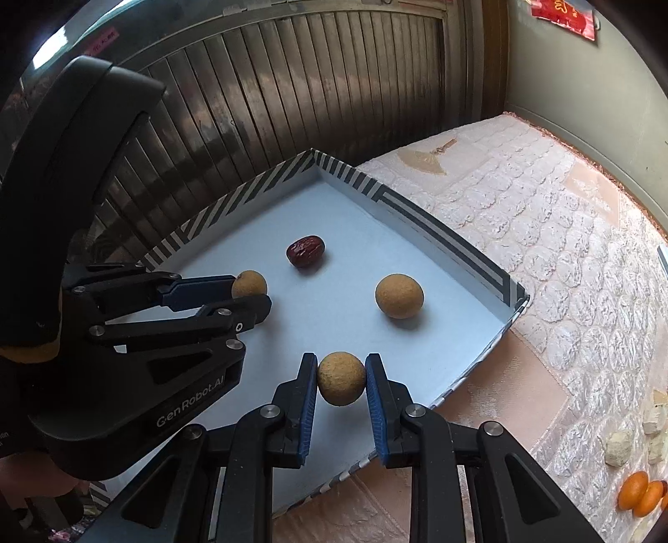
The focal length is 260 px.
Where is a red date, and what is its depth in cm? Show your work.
Position in the image: (307, 249)
Edges: (289, 261), (322, 241)
Apparent size = √((322 - 289)² + (261 - 241)²) = 39 px
Physical size ≈ 2.7 cm
Depth = focal length · physical size / apparent size = 260 · 2.7 / 39 = 18.0 cm
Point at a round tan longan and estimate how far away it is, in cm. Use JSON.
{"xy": [342, 374], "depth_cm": 11.0}
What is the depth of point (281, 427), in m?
0.07
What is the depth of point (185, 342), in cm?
8.7
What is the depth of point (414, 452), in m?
0.06
